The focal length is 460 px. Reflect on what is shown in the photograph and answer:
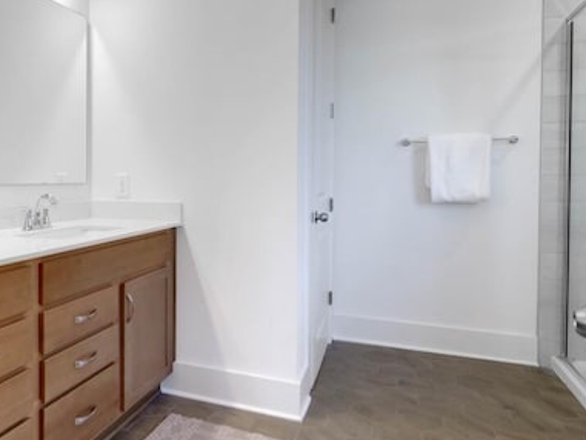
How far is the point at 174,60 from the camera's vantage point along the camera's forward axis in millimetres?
2164

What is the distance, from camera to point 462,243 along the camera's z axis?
10.0ft

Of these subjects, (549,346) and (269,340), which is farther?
(549,346)

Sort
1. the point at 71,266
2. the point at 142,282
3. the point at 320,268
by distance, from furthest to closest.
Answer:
1. the point at 320,268
2. the point at 142,282
3. the point at 71,266

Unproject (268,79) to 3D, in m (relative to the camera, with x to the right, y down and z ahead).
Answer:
(-0.12, -0.64, 2.07)

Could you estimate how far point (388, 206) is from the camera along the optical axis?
3.13 meters

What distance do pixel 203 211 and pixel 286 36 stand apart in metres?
0.89

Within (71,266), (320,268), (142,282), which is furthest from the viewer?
(320,268)

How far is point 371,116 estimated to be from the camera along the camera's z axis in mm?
3082

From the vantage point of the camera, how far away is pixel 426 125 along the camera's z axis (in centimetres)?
302

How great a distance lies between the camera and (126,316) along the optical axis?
1.84m

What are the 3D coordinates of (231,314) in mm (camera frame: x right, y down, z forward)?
(-302, 445, 2216)

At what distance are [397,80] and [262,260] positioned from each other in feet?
5.23

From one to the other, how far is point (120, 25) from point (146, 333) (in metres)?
1.53

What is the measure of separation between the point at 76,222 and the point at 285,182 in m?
1.06

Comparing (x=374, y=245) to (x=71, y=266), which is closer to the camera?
(x=71, y=266)

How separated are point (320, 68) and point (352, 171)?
830mm

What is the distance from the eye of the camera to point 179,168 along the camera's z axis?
221 centimetres

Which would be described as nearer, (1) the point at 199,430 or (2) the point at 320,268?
(1) the point at 199,430

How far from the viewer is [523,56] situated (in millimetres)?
2878

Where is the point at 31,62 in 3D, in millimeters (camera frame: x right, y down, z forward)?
(-1199, -723, 1931)

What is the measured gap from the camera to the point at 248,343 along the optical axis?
86.8 inches

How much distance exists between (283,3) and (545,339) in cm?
238
